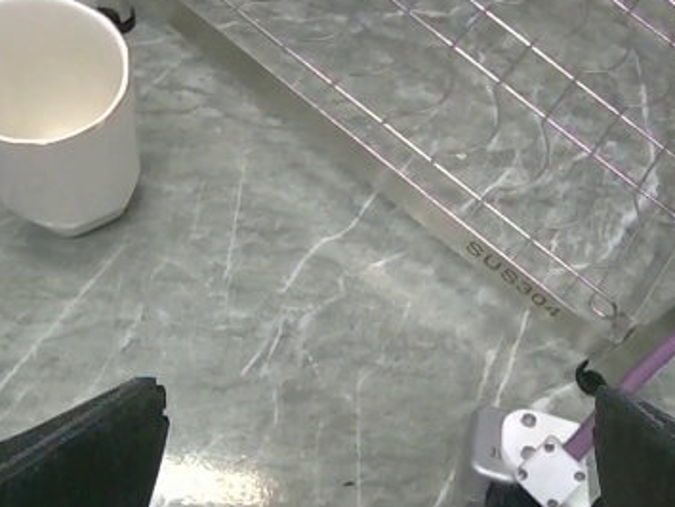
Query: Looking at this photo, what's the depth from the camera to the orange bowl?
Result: no orange bowl in view
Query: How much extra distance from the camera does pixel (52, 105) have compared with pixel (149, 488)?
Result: ~25.7 centimeters
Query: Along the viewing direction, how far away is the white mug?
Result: ~39.8 centimeters
